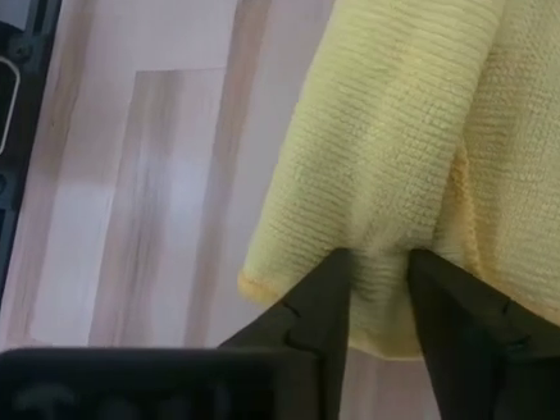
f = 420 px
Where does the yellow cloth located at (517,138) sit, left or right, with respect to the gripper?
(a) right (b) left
(a) right
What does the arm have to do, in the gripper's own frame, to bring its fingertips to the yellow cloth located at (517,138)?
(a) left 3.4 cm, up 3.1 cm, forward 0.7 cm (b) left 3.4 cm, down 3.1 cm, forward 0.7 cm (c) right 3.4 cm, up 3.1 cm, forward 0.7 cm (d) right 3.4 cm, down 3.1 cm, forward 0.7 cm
(c) right 3.4 cm, up 3.1 cm, forward 0.7 cm
